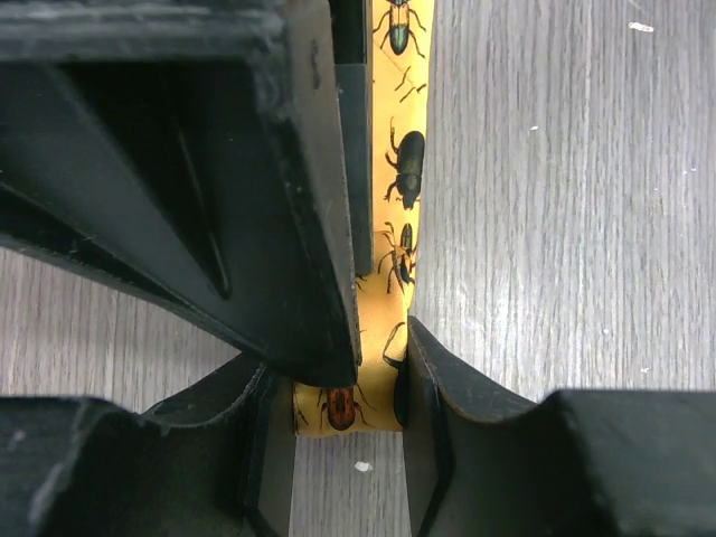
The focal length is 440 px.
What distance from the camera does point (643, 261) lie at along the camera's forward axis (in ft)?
0.500

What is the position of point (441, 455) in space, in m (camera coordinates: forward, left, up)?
(0.075, -0.014, -0.032)

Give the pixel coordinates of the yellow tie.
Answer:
(405, 168)

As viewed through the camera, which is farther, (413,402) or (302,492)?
(302,492)

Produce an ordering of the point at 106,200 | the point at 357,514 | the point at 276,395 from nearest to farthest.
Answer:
the point at 106,200 < the point at 276,395 < the point at 357,514

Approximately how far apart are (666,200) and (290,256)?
15.2cm

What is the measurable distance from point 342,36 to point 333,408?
0.303 ft

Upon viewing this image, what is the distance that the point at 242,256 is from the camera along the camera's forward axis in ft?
0.198

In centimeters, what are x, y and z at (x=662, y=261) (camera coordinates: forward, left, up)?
(15.2, -10.6, 0.3)

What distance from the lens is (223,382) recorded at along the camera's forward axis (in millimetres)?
88

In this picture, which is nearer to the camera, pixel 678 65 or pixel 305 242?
pixel 305 242

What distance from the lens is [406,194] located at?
129 mm

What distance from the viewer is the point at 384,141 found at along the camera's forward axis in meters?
0.128

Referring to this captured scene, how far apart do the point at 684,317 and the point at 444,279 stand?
84 millimetres

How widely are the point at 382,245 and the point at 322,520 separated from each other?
98 mm

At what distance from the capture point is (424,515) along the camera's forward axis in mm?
91

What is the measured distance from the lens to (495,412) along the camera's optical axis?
0.227 feet

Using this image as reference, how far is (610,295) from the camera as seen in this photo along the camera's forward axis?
152 millimetres
